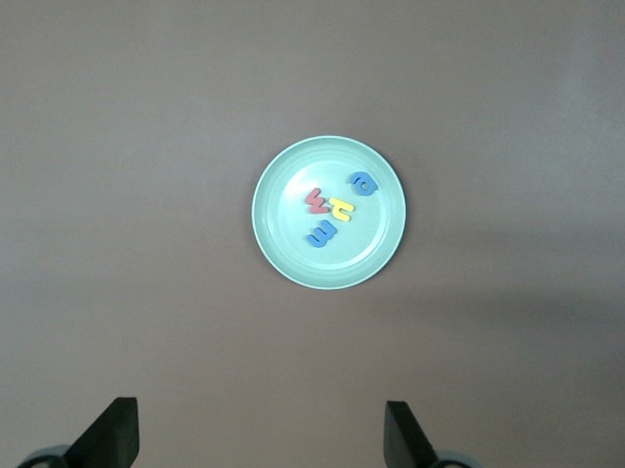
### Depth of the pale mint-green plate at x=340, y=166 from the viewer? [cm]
55.1 cm

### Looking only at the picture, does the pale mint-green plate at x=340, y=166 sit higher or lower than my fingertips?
higher

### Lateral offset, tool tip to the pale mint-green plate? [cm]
7.7 cm to the right

